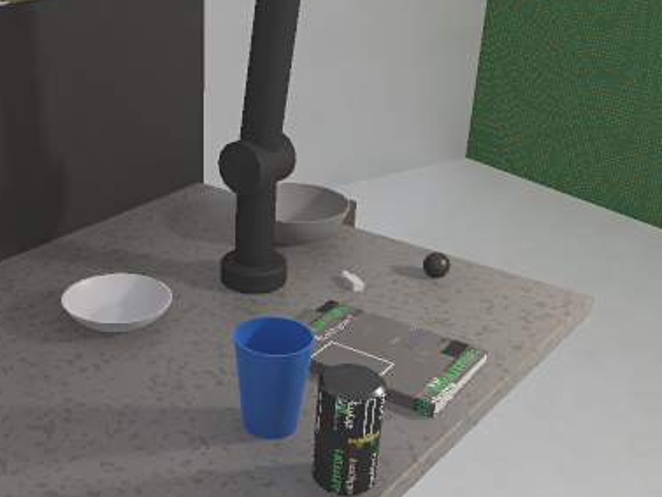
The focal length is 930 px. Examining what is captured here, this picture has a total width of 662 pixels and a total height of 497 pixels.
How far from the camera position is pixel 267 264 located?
1.372 m

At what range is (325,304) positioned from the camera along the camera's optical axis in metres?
1.308

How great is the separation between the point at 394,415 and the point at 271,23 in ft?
1.694

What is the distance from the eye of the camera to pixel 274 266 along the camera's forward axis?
54.08 inches

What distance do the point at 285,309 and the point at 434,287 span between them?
0.786 ft

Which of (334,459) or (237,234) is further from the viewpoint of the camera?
(237,234)

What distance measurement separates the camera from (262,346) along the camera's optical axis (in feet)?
3.489

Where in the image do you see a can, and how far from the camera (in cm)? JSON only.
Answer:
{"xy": [348, 429], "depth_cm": 92.0}

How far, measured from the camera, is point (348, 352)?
3.910 feet

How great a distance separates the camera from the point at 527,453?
2602 mm

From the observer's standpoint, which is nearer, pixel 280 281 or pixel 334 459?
pixel 334 459

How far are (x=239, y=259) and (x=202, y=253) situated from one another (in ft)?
0.447

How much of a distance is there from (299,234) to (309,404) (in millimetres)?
432

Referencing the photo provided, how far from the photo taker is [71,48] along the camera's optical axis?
142.1 centimetres

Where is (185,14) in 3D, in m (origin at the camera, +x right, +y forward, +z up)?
(-0.253, 1.626, 0.407)

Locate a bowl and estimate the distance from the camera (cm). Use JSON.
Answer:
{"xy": [308, 208], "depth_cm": 162.5}

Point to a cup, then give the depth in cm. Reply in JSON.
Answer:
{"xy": [273, 374], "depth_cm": 99.0}

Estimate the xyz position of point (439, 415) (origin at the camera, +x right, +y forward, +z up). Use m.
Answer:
(0.125, 1.109, -0.194)

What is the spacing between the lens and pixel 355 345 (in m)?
1.210
